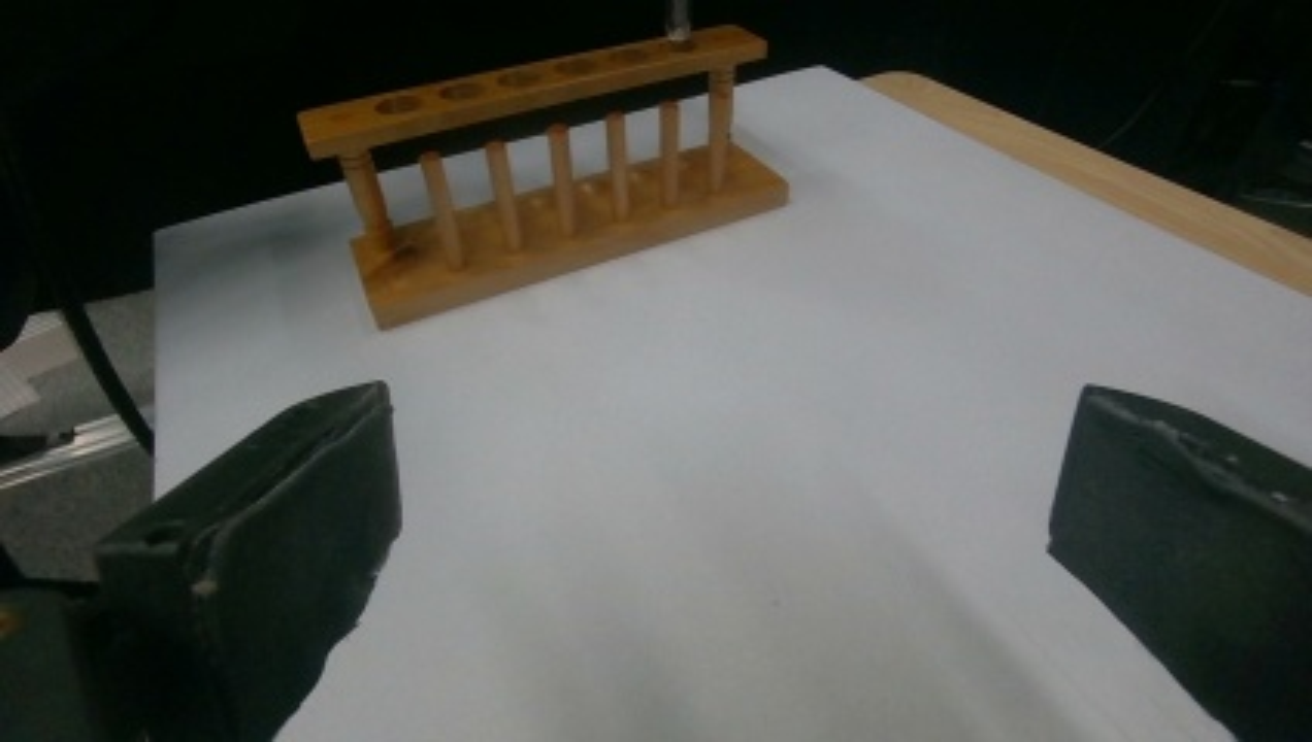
- How much does the wooden rack at (444, 261) measure along its longest side?
- 0.201 metres
- Looking at the wooden rack at (444, 261), how wide is it?
- 0.104 metres
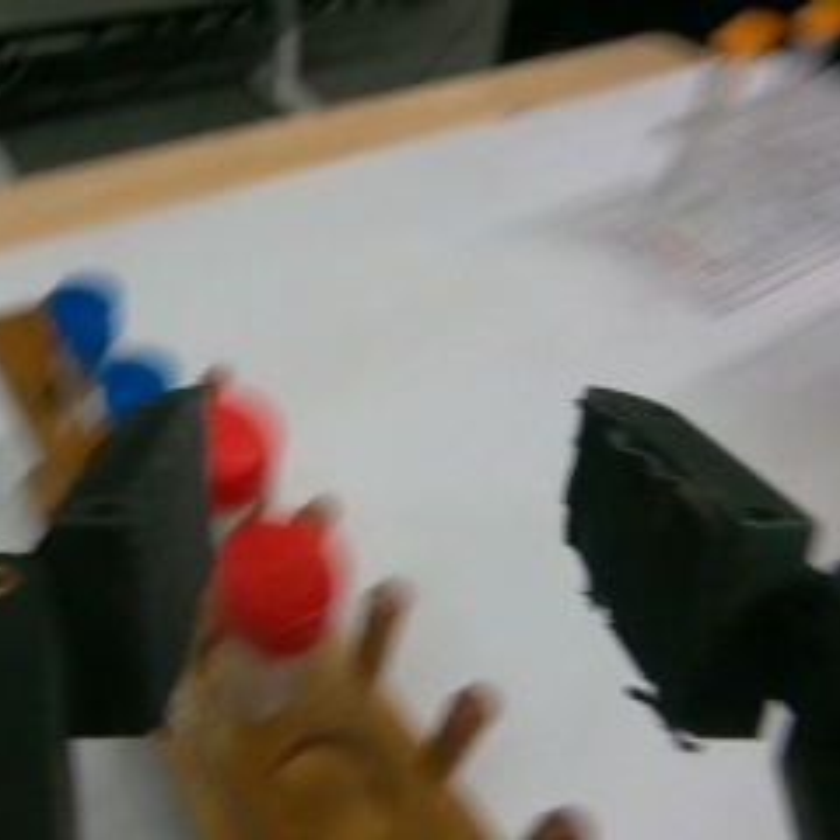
- Looking at the blue cap at (82, 313), how wide is it?
- 0.015 metres
